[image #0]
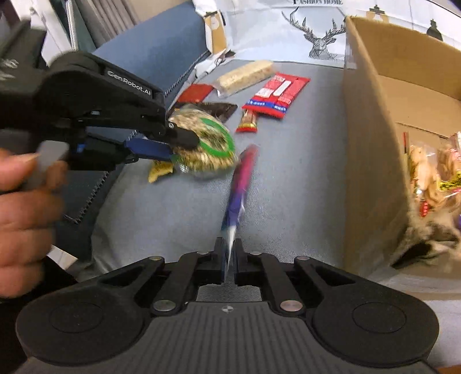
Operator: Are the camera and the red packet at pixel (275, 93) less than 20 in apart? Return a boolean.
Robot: true
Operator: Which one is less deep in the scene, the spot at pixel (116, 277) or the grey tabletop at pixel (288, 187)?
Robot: spot at pixel (116, 277)
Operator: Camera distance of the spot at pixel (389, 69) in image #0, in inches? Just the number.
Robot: 9.7
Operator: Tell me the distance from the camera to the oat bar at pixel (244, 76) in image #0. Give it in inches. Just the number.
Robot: 13.4
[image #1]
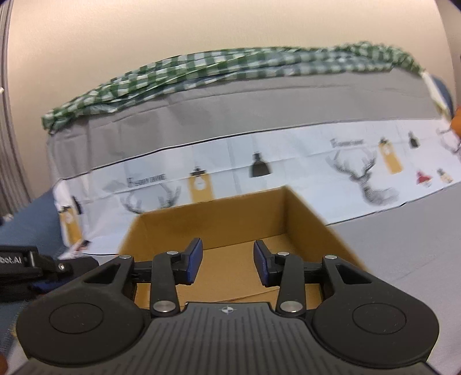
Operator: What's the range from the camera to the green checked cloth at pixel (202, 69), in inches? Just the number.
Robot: 22.0
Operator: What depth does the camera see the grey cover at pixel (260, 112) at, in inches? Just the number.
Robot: 23.1
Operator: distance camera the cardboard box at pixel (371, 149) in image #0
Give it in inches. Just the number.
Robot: 5.0
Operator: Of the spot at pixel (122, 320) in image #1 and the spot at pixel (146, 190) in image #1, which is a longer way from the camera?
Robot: spot at pixel (146, 190) in image #1
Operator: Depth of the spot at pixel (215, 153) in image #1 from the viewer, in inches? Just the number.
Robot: 23.2
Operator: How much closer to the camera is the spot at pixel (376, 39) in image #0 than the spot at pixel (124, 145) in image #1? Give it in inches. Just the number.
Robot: 14.4
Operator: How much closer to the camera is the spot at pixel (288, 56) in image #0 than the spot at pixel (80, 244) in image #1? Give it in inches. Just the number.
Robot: 5.4
